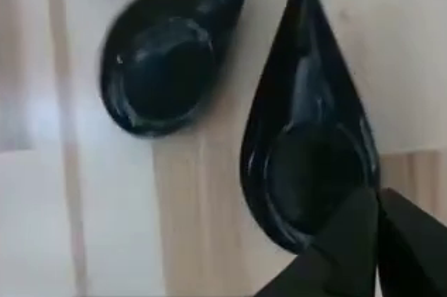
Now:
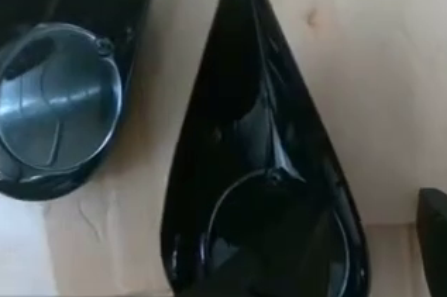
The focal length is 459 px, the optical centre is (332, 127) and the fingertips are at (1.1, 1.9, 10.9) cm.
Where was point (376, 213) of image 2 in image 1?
[387, 143]
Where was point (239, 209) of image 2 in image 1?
[293, 149]
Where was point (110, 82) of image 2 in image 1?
[208, 58]
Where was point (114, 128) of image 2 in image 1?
[208, 90]
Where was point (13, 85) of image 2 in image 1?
[143, 59]
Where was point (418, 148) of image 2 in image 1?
[416, 97]
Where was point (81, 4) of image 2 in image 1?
[194, 8]
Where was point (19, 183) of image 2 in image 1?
[140, 126]
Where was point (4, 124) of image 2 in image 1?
[134, 87]
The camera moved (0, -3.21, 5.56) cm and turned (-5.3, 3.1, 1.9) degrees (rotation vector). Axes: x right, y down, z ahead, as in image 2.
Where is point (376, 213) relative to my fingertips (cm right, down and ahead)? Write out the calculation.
In image 1: (387, 143)
Lens distortion: small
Without the rotation = (387, 143) rotated by (5.3, -3.1, -1.9) degrees = (362, 99)
Parallax in y = 99 − 213 = -114 px
Pixels from centre = 99 − 127 = -28 px
Depth = (focal length × move down − pixels from centre × move ahead) ÷ parallax = (459 × (-3.21) − (-28) × 5.56) ÷ (-114) = (-1473.39 − (-155.68)) ÷ (-114) = -1317.71 ÷ (-114) = 11.6 cm
Right of the camera = (x − centre x) × depth ÷ focal length = (376 − 332) × 11.6 ÷ 459 = 1.1 cm
Down from the camera = (y − centre y) × depth ÷ focal length = (213 − 127) × 11.6 ÷ 459 = 2.2 cm
From the fingertips = (right, down, depth) − fingertips = (1.1, 2.2, 11.6) − (1.1, 1.9, 10.9) = (0.0, 0.3, 0.7) cm
Would closing now pinch that exact spot? yes
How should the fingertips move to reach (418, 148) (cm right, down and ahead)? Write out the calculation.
In image 1: (416, 97)
Lens distortion: small
Without the rotation = (416, 97) rotated by (5.3, -3.1, -1.9) degrees = (390, 52)
Parallax in y = 52 − 148 = -96 px
Pixels from centre = 52 − 127 = -75 px
Depth = (focal length × move down − pixels from centre × move ahead) ÷ parallax = (459 × (-3.21) − (-75) × 5.56) ÷ (-96) = (-1473.39 − (-417)) ÷ (-96) = -1056.39 ÷ (-96) = 11.0 cm
Right of the camera = (x − centre x) × depth ÷ focal length = (418 − 332) × 11.0 ÷ 459 = 2.1 cm
Down from the camera = (y − centre y) × depth ÷ focal length = (148 − 127) × 11.0 ÷ 459 = 0.5 cm
From the fingertips = (right, down, depth) − fingertips = (2.1, 0.5, 11.0) − (1.1, 1.9, 10.9) = (1.0, -1.4, 0.1) cm
Would closing now pinch that exact spot? maybe
